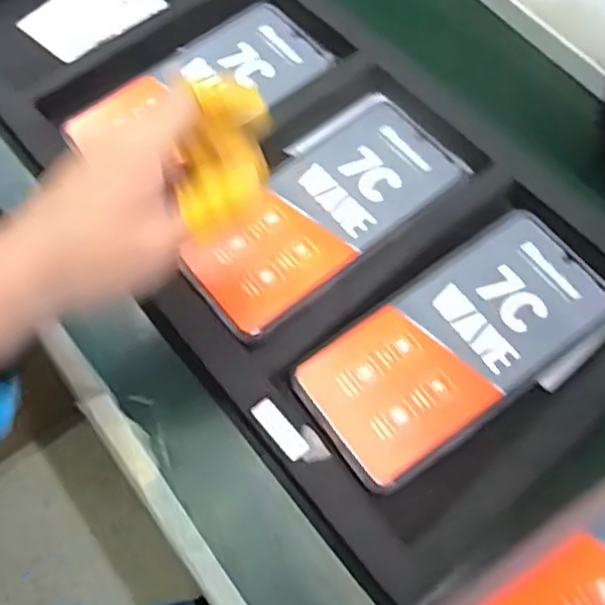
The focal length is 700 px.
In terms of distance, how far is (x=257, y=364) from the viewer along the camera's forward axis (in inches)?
13.97

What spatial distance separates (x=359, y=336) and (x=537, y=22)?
0.271m

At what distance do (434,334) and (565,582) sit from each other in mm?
141

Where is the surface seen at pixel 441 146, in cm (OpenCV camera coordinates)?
(8.3, -9.3, 41.8)

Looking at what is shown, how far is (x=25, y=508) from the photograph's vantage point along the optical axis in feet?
3.450

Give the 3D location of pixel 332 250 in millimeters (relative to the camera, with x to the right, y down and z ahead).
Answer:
(17, -29, 391)

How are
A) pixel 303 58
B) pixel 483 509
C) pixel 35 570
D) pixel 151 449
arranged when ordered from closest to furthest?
pixel 483 509, pixel 151 449, pixel 303 58, pixel 35 570

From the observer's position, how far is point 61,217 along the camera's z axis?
0.278m

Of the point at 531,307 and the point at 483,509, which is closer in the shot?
the point at 483,509

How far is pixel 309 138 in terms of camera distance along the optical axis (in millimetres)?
426

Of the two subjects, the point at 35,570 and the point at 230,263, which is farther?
the point at 35,570

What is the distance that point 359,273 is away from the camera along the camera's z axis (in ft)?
1.255

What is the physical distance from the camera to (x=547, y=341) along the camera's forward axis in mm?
363

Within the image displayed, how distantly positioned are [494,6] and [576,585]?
1.277ft

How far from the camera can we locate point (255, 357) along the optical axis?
35.8cm

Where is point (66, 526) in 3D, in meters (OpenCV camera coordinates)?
(-0.344, 0.325, 1.034)

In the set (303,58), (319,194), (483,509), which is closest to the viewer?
(483,509)

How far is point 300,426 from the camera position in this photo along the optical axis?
1.114ft

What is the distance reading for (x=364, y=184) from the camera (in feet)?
1.338

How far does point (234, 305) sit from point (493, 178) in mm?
163

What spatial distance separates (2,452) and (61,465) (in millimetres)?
105

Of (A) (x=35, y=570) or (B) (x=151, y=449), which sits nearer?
(B) (x=151, y=449)

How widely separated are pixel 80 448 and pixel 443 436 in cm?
85.4
